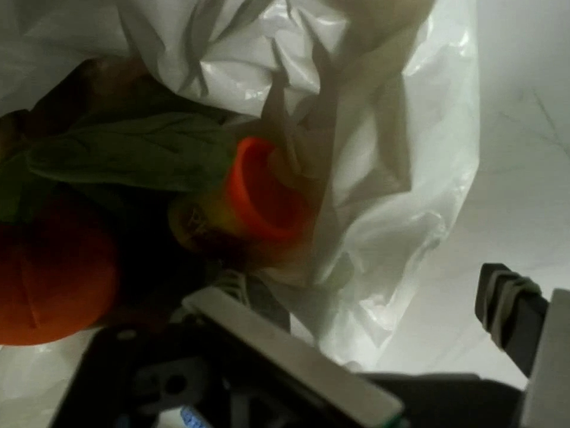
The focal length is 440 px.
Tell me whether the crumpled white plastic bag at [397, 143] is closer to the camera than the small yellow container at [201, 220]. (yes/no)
Yes
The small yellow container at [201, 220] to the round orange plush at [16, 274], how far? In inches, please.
Roughly 3.0 inches in a straight line.
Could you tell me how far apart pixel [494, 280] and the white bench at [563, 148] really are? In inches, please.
Looks like 2.5 inches.
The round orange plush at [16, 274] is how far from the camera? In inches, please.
That's 6.9 inches.
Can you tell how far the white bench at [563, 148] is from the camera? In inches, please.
Looks like 6.7 inches.
